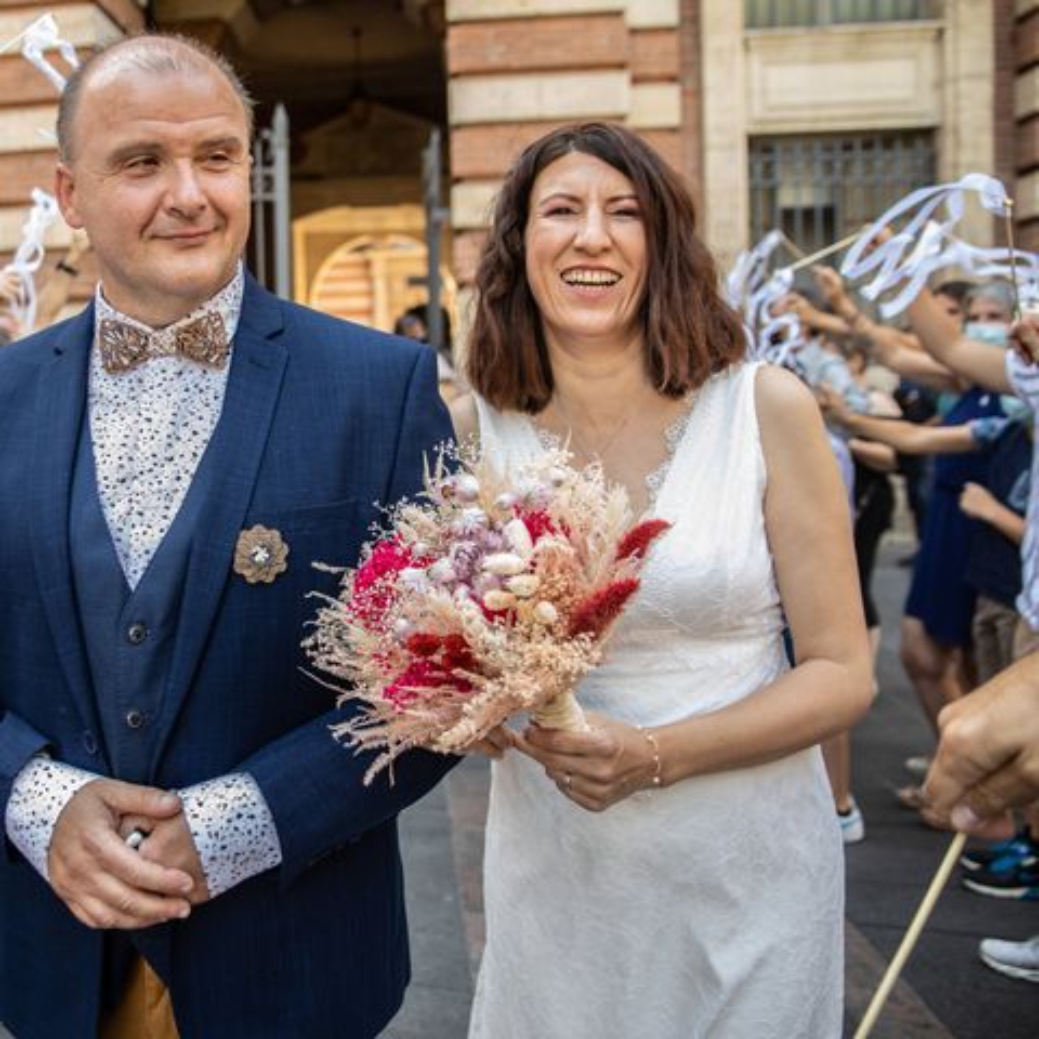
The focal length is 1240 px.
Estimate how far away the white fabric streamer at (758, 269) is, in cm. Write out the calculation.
Endpoints: (781, 233), (729, 302)
True size ~ 41.3 cm
Size in the image = sqrt((781 - 729)**2 + (302 - 233)**2) = 86 px
Depth = focal length * true size / size in the image = 1240 * 41.3 / 86 = 595.5 cm
